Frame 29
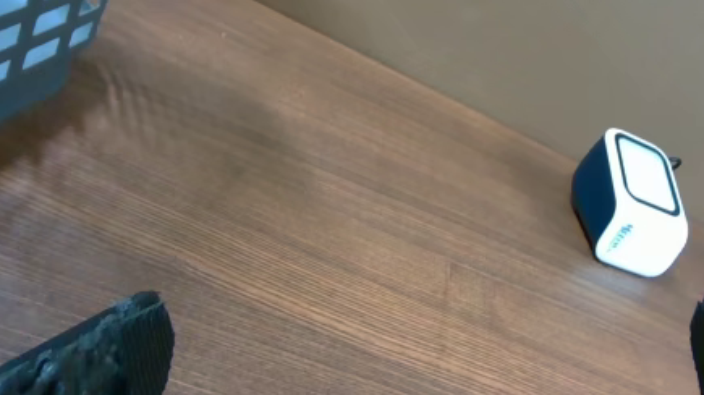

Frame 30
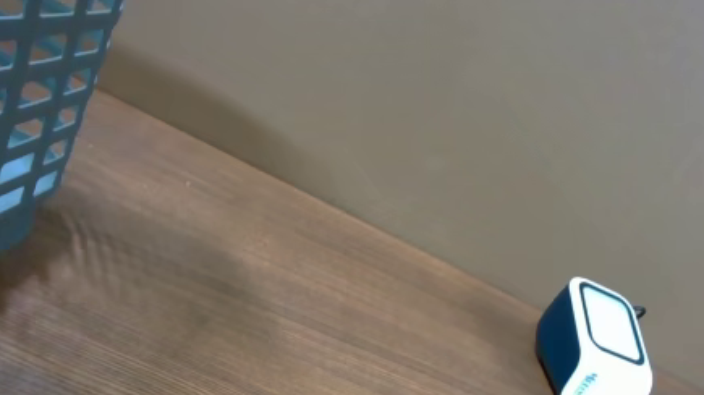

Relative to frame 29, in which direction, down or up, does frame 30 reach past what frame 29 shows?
Up
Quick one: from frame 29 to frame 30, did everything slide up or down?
Down
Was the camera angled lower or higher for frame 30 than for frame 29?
Higher
